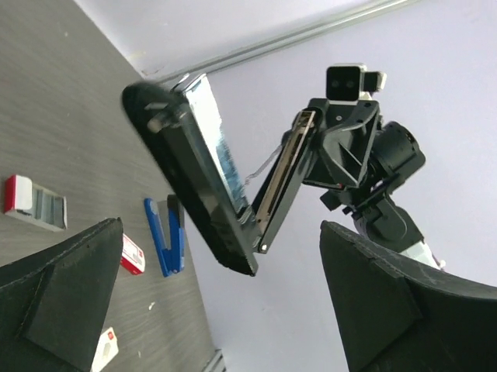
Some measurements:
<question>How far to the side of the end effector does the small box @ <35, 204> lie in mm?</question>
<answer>left 187 mm</answer>
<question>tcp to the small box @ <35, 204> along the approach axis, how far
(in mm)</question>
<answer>around 118 mm</answer>
